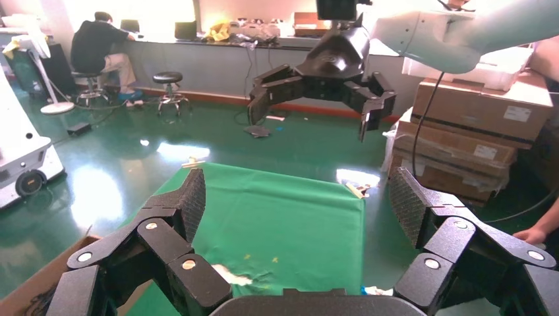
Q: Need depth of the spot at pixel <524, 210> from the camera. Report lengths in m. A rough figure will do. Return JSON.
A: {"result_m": 1.87}
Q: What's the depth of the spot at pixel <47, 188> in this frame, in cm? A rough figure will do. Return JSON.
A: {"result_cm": 222}
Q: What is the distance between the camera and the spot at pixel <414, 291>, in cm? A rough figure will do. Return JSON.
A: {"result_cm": 7}
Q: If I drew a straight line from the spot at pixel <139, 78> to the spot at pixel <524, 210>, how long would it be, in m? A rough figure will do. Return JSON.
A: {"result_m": 4.41}
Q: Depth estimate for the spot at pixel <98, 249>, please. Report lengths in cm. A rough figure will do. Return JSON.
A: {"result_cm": 10}
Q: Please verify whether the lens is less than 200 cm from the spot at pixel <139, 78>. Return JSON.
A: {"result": false}
